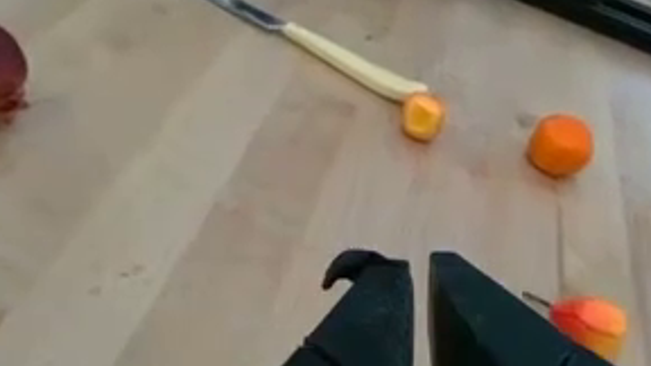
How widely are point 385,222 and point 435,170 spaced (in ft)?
0.221

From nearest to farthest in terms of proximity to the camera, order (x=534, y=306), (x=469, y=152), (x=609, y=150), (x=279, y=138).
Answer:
(x=534, y=306) → (x=279, y=138) → (x=469, y=152) → (x=609, y=150)

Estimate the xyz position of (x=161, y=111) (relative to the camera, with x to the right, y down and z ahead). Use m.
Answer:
(-0.092, -0.040, 0.414)

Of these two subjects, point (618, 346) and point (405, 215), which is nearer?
point (618, 346)

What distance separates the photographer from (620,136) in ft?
1.803

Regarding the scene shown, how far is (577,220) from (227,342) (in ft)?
0.811

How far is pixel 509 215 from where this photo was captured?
434 millimetres

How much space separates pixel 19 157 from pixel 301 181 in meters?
0.143

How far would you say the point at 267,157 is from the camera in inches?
16.20

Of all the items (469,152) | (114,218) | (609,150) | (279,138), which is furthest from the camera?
(609,150)

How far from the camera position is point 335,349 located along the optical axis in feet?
0.247

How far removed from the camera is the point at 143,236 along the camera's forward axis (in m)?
0.343

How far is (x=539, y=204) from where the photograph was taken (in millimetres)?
454

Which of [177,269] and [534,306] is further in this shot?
[534,306]

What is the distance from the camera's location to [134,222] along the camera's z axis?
0.347 metres

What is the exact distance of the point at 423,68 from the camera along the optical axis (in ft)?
1.770

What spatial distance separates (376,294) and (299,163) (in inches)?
12.84

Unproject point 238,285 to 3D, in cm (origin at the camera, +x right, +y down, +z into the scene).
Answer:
(-3.9, 4.6, 33.7)

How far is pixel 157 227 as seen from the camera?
34.9 centimetres

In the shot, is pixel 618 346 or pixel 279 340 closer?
pixel 279 340

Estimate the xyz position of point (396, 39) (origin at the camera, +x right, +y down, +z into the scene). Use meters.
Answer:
(0.055, -0.111, 0.560)

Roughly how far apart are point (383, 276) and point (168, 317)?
0.233m

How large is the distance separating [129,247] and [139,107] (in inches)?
4.18
